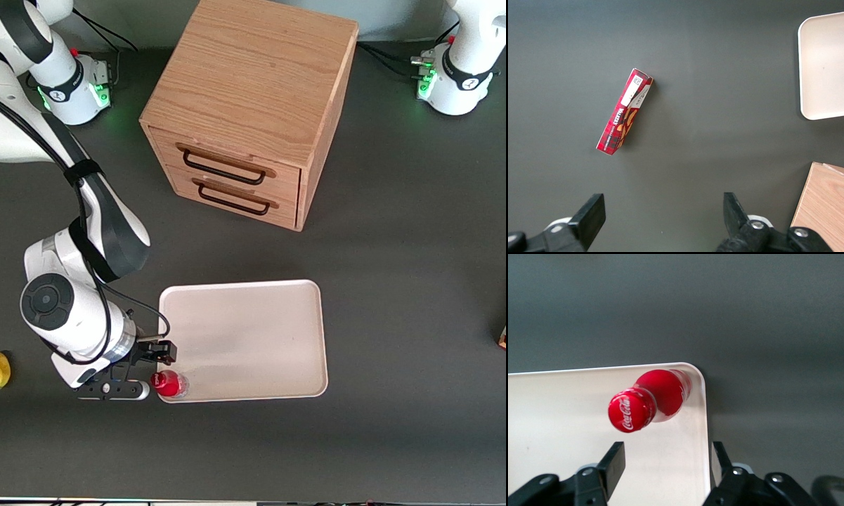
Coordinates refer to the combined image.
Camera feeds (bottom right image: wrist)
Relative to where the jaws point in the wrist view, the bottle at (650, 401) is 4 centimetres up.
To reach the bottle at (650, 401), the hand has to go left.
